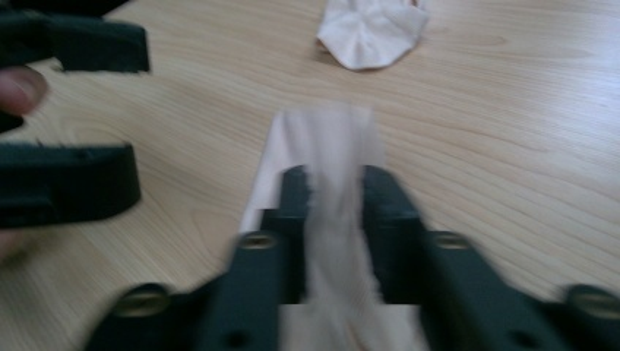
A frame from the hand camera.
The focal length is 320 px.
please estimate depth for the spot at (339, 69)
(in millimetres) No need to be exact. 239
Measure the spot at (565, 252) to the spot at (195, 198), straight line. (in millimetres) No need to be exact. 184
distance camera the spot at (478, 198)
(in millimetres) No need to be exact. 155
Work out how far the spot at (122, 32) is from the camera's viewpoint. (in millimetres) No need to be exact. 153
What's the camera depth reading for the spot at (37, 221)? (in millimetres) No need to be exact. 82
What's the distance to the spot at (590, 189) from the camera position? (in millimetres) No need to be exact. 148
